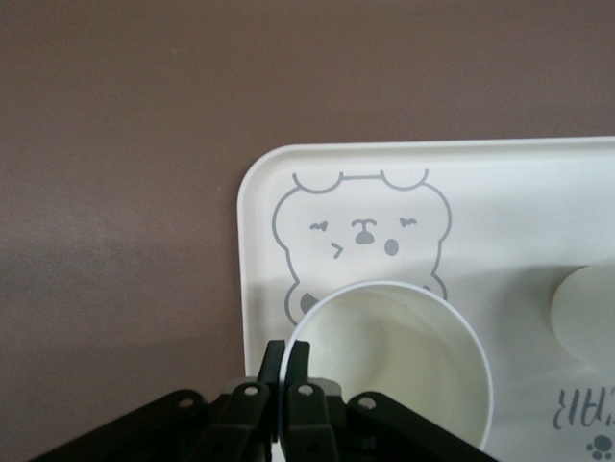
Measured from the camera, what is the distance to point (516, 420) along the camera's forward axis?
0.719 feet

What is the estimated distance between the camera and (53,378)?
0.673 ft

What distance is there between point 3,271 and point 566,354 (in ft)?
1.074

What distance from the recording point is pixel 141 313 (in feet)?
0.682

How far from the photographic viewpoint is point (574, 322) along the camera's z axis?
19.7 cm

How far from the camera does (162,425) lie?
100 millimetres

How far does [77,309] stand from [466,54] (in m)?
0.268

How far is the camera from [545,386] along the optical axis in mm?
221

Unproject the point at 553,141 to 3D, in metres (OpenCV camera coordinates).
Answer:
(0.141, -0.054, 0.215)

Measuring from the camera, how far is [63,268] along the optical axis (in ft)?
0.674

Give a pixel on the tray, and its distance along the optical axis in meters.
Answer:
[255, 289], 0.208 meters

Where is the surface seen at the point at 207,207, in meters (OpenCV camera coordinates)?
(-0.058, -0.016, 0.210)

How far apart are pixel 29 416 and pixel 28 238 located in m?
0.098

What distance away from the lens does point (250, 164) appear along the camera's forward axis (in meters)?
0.212

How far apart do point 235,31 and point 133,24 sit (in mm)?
57
